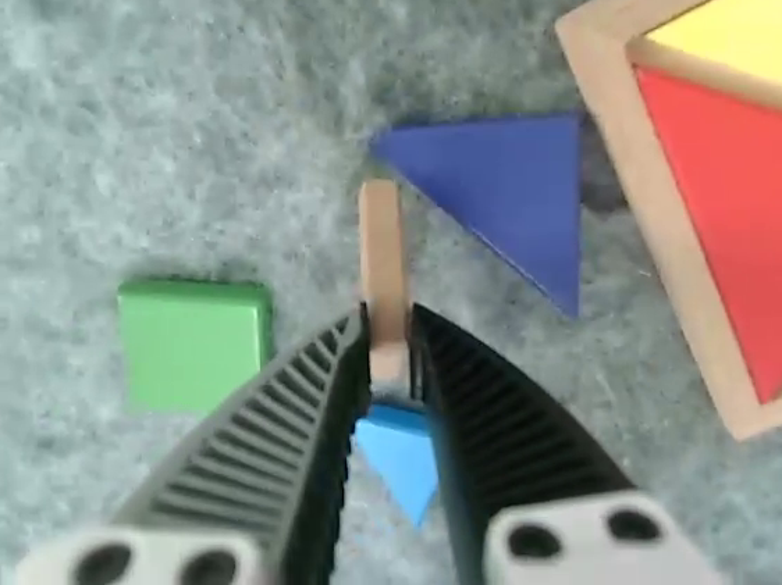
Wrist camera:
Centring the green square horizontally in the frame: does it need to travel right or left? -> right
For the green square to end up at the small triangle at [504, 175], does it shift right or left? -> right
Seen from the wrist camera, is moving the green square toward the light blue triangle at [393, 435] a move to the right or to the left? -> right
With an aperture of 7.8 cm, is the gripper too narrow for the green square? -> No.
